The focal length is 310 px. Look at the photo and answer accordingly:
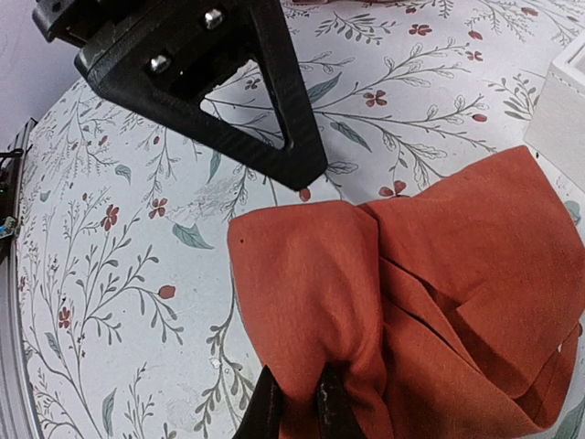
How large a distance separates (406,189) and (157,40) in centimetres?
11.2

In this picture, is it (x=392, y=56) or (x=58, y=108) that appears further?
(x=58, y=108)

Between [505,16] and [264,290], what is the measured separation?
0.824 ft

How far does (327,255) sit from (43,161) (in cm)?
36.9

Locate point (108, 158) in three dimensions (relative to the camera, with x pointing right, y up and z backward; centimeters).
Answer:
(-15.1, 4.8, -22.1)

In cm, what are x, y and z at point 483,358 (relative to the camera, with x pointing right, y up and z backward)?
(6.5, -4.8, -8.6)

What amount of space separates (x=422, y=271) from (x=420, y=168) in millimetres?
52

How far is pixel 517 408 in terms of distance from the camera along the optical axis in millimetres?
67

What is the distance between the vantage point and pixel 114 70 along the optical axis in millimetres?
74

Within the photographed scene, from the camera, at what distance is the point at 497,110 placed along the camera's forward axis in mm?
132

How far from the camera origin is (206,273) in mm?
143

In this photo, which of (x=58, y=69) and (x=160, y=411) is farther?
(x=58, y=69)

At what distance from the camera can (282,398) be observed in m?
0.073

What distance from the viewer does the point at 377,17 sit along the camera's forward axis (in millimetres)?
195

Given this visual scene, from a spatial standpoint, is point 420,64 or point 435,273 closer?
point 435,273

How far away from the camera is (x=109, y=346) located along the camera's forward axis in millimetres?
142

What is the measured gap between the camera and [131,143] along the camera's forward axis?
0.217 metres
